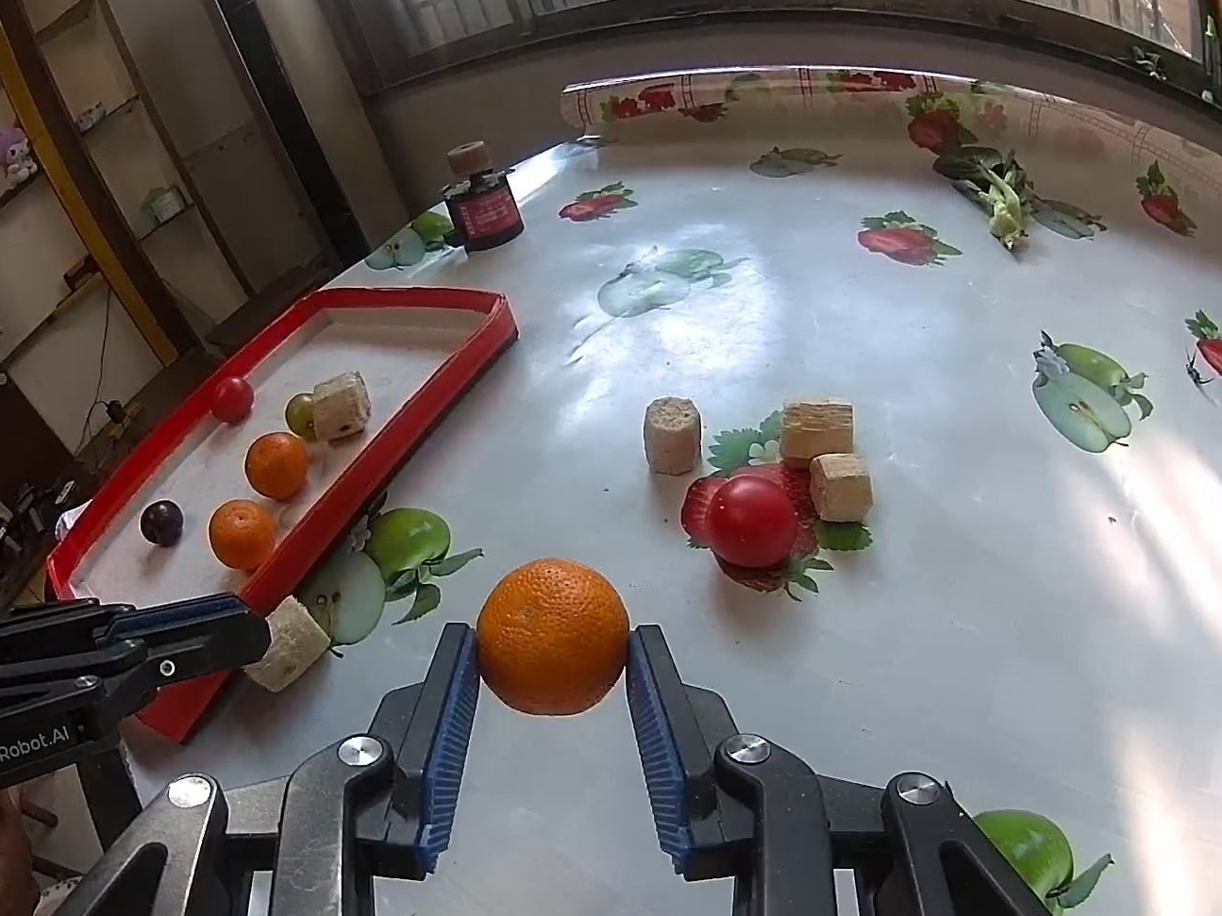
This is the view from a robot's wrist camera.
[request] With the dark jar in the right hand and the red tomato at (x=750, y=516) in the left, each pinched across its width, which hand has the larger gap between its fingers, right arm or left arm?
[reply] right arm
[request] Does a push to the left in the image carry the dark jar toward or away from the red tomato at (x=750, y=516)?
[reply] away from
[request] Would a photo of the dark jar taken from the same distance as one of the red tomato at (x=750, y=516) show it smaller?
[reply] no
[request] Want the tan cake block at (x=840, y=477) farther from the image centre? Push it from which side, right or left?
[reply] left
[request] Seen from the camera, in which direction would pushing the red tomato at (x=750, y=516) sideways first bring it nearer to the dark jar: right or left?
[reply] left
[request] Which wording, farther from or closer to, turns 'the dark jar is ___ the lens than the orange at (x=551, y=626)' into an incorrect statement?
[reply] closer to
